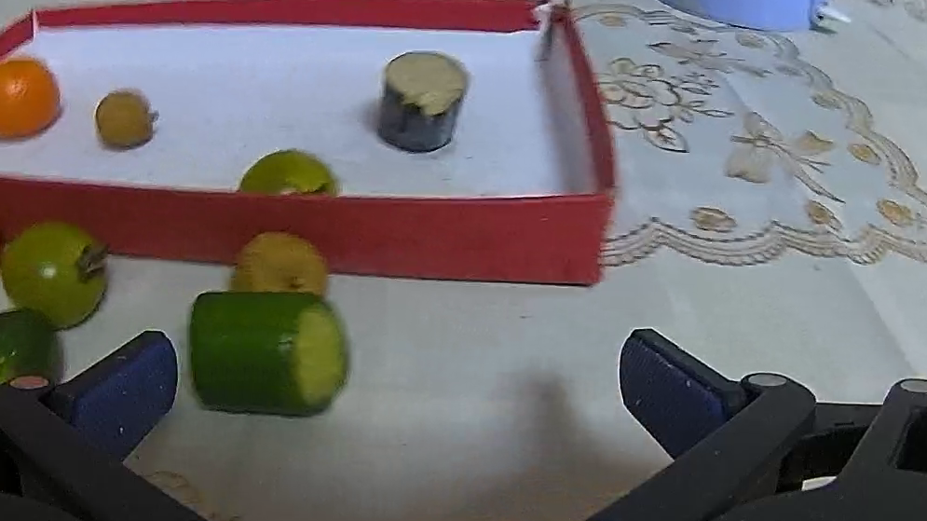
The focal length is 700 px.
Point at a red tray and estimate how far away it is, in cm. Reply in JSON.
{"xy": [314, 226], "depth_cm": 21.2}
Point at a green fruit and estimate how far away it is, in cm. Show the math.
Location: (288, 173)
Edges: (246, 171), (332, 173)
Size in the image = √((332 - 246)² + (173 - 171)²) = 86 px
Actual size ≈ 2.9 cm
Distance = focal length · actual size / size in the image = 700 · 2.9 / 86 = 23.6 cm
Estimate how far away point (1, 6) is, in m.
0.519
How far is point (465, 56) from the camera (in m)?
0.367
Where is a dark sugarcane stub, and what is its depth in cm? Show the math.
Location: (423, 101)
Edges: (414, 152), (429, 51)
Size in the image = √((429 - 414)² + (152 - 51)²) = 102 px
Actual size ≈ 4.3 cm
Distance = focal length · actual size / size in the image = 700 · 4.3 / 102 = 29.5 cm
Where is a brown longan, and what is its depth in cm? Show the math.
Location: (125, 117)
Edges: (124, 89), (124, 150)
Size in the image = 150 - 89 = 61 px
Actual size ≈ 2.6 cm
Distance = focal length · actual size / size in the image = 700 · 2.6 / 61 = 29.8 cm
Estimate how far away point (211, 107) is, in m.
0.328
